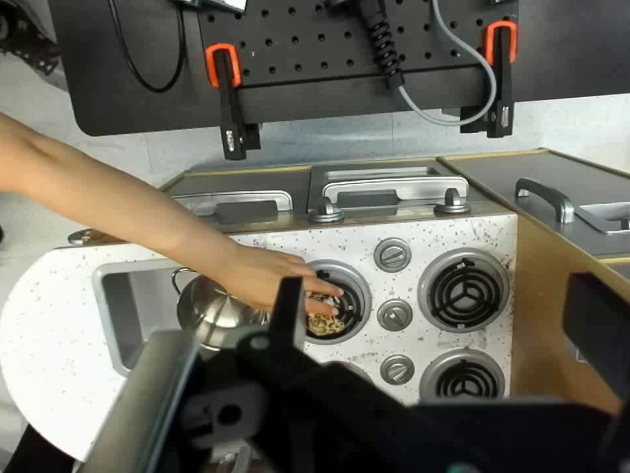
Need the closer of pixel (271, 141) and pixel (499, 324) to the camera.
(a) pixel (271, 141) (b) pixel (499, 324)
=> (b) pixel (499, 324)
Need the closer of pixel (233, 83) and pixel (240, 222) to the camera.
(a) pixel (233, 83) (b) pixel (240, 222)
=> (a) pixel (233, 83)
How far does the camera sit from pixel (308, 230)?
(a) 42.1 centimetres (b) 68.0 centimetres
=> (b) 68.0 centimetres
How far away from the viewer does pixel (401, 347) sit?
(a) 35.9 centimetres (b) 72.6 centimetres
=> (b) 72.6 centimetres
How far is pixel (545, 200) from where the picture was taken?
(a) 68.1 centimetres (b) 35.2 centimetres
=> (a) 68.1 centimetres
